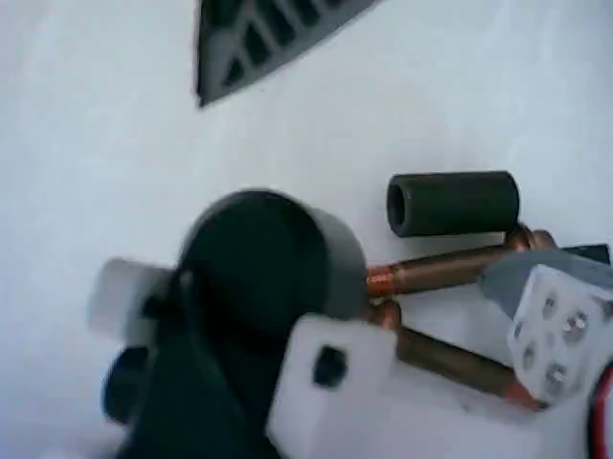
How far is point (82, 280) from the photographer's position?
29.5 cm

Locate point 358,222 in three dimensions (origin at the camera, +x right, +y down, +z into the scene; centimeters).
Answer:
(3.6, 0.0, 27.0)

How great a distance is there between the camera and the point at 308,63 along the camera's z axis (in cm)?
27.4

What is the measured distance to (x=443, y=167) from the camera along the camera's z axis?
264mm

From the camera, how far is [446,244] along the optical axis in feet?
0.853

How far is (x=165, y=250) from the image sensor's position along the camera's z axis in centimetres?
28.7

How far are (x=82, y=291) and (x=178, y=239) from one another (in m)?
0.076

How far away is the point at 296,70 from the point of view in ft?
0.903

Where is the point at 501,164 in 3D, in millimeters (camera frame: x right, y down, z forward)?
(119, -34, 260)

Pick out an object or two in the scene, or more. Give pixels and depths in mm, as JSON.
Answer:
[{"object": "sleeve", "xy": [452, 203], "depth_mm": 196}]

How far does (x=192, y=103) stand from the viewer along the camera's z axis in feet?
0.935

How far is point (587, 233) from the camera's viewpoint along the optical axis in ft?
0.835
